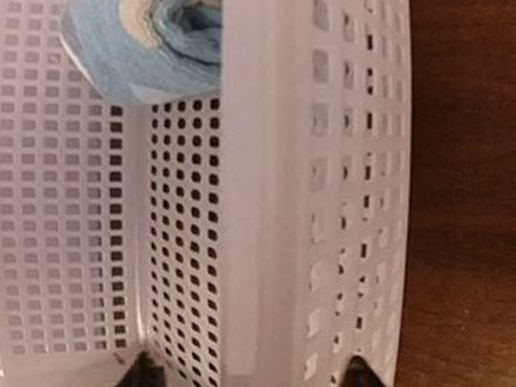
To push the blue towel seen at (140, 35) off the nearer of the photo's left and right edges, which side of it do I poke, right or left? Right
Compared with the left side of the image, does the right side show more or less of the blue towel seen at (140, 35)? Less
